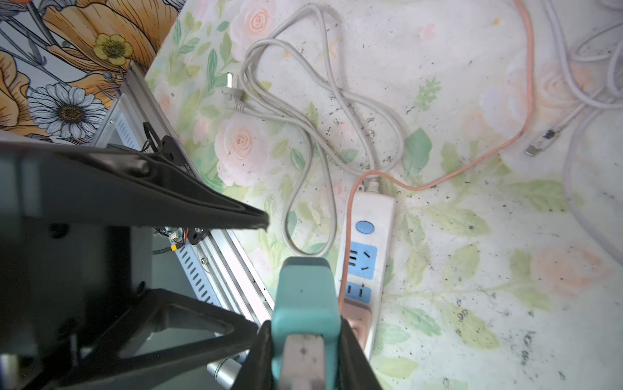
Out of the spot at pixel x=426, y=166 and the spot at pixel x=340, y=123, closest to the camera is the spot at pixel x=426, y=166.
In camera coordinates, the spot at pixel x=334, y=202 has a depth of 28.0 centimetres.
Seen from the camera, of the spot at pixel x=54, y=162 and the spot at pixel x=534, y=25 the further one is the spot at pixel x=534, y=25.
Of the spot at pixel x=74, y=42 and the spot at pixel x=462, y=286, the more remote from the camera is the spot at pixel x=74, y=42.
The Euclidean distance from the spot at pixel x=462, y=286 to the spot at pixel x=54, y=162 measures 30.2 centimetres.
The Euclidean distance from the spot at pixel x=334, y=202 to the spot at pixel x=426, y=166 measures 11.1 centimetres.
